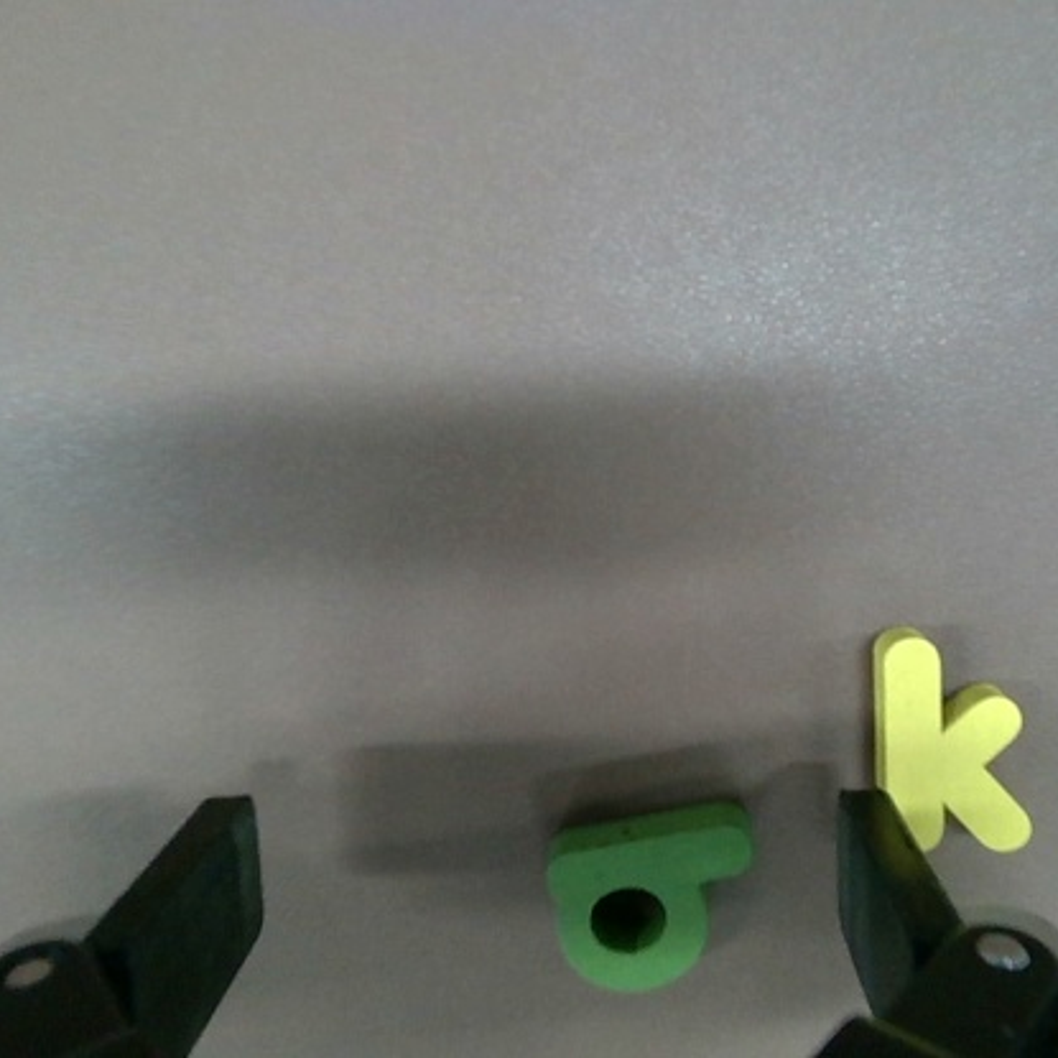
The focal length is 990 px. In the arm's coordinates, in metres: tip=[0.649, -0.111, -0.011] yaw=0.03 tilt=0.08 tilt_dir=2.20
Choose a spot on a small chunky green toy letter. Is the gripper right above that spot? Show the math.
Small chunky green toy letter: pixel (628, 880)
Spot straight below the gripper: (549, 809)
Error right in the picture ≈ 0.013 m
Error up in the picture ≈ -0.006 m
Picture right, in the arm's axes = (cos(yaw), sin(yaw)) = (cos(0.03), sin(0.03)) = (1.000, 0.030)
Picture up, in the arm's axes = (-sin(yaw), cos(yaw)) = (-0.030, 1.000)
Move = error right × picture right + error up × picture up = 0.013 × (1.000, 0.030) + (-0.006) × (-0.030, 1.000) = (0.013, -0.006) m
New position = tip + move = (0.649, -0.111) + (0.013, -0.006) = (0.662, -0.117) m
Length of the move = √(0.013² + (-0.006)²) = 0.014 m
Lined up (within 0.02 m)? 0.014 < 0.02, so yes
